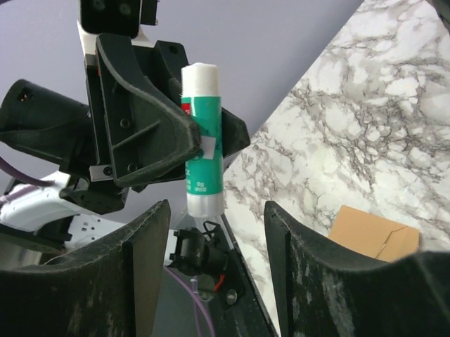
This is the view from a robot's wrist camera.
Please report the left/right offset of the green-and-white glue stick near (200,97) from the gripper.
Left 6 mm.

How far forward must the end effector still travel before its fingertips draw level with the green-and-white glue stick?
25 mm.

